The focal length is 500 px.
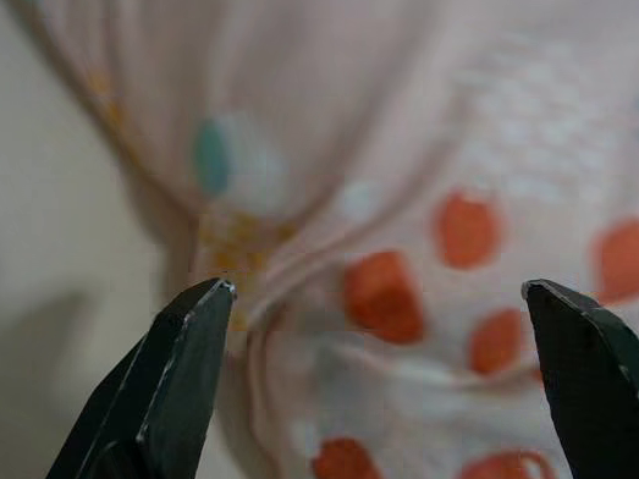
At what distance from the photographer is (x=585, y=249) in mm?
150

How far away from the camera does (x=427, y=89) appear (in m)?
0.15

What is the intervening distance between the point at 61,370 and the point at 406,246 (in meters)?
0.14

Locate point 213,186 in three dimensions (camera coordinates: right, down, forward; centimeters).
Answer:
(-3.9, -2.0, 18.7)

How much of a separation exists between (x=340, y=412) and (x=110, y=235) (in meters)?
0.13

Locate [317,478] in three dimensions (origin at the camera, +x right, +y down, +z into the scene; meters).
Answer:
(-0.001, 0.087, 0.183)

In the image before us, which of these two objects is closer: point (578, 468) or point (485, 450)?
point (578, 468)

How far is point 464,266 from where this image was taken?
0.15 meters

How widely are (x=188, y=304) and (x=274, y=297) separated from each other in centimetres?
9.0

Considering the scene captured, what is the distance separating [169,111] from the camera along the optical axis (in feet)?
0.64

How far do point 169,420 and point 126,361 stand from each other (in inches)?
0.47

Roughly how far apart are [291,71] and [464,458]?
0.445 feet

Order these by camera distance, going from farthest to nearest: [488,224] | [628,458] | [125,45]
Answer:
[125,45] > [488,224] > [628,458]

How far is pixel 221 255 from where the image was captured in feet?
0.63

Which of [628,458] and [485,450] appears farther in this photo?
[485,450]

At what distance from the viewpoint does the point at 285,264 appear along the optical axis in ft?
0.57

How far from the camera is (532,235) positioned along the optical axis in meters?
0.15

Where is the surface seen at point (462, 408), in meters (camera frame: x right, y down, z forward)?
(0.046, 0.054, 0.157)

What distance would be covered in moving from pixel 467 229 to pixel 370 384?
6.1 cm

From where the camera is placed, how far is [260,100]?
6.57 inches

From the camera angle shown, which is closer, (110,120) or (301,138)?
(301,138)

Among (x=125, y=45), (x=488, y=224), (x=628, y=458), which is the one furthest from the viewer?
(x=125, y=45)

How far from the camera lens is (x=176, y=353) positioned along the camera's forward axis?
0.267 ft
